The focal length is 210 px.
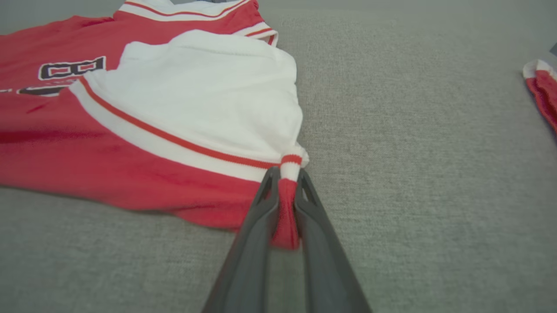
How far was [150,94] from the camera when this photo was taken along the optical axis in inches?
5.35

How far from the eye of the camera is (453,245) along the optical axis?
0.093 m

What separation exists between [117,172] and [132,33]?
15.8cm

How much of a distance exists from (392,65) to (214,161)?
16.4 centimetres

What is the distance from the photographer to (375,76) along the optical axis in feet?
0.549

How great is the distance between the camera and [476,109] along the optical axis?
0.146m

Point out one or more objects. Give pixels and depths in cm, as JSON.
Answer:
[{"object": "white sleeve", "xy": [209, 95], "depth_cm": 13.6}]

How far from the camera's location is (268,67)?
0.152 m

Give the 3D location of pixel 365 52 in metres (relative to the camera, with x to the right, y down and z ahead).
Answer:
(0.079, -0.091, 0.190)

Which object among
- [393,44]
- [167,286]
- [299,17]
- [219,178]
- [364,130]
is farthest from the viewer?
[299,17]

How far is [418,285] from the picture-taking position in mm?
85

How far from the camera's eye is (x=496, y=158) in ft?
0.395

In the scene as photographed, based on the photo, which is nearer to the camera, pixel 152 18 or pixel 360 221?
pixel 360 221

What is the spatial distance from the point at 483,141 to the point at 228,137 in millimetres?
155

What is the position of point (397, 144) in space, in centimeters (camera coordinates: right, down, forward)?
(7.1, -0.6, 12.6)

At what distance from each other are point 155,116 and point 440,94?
0.195 meters

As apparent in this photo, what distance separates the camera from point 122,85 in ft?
0.464
